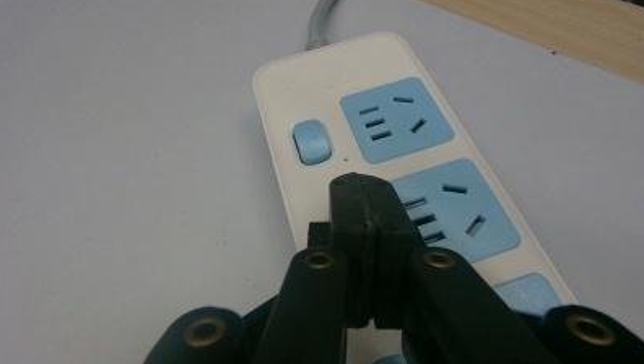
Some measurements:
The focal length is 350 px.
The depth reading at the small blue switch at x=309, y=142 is 0.128 m.
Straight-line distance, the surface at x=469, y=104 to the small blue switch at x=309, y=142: 0.090 m.
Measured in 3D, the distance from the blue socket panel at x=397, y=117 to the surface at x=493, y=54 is 0.095 m.
